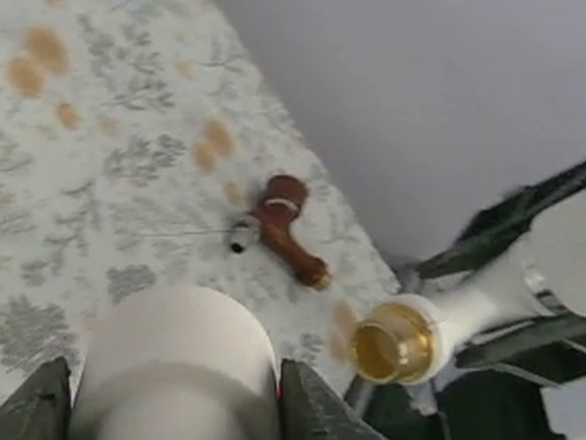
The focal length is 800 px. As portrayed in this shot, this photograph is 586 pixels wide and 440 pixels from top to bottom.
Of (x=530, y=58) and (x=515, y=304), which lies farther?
(x=530, y=58)

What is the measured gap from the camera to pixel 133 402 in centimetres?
12.1

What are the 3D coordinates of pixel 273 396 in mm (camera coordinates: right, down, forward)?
(-3, 29, 132)

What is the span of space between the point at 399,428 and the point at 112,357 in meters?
0.52

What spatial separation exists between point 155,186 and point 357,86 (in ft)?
1.08

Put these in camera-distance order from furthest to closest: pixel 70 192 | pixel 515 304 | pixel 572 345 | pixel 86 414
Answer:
pixel 70 192 → pixel 572 345 → pixel 515 304 → pixel 86 414

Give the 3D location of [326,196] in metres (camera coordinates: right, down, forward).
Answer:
(0.031, -0.022, 0.813)

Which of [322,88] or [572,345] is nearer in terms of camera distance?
[572,345]

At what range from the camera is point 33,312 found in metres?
0.45

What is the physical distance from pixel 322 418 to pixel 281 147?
678mm

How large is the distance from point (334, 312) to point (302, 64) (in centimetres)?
28.3

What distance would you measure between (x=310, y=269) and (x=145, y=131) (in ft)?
0.61

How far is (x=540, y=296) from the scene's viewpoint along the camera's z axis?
0.26 m

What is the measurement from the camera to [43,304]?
1.510 feet

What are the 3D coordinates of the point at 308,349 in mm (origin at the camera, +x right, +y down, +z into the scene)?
(11, 108, 668)

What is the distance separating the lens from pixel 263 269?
664 millimetres

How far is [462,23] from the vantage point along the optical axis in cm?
80.2

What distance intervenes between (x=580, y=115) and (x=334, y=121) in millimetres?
240

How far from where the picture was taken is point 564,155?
0.82 metres

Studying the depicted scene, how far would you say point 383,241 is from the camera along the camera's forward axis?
92.3 cm

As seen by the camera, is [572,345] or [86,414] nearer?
[86,414]

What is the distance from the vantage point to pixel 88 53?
1.969 feet

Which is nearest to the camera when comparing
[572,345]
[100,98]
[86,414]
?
[86,414]
